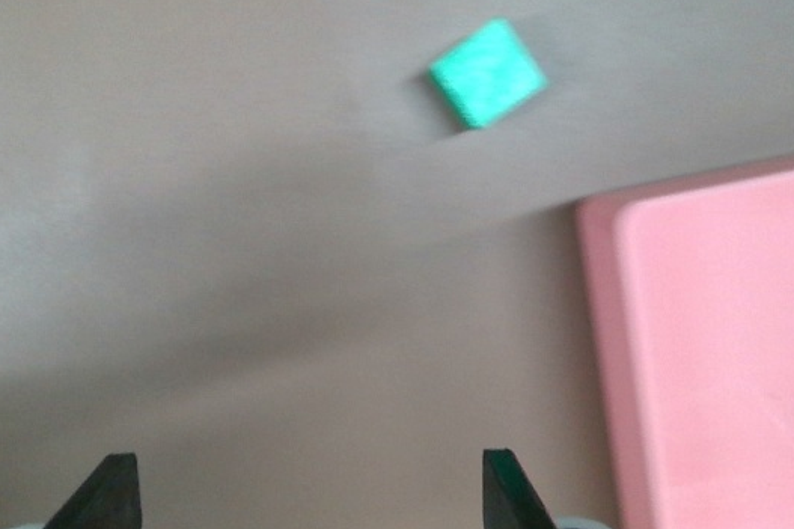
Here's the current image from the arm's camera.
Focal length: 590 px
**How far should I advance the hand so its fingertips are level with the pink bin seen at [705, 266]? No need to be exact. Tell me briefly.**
About 25 cm along the axis.

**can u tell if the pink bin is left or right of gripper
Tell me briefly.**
Right for the pink bin.

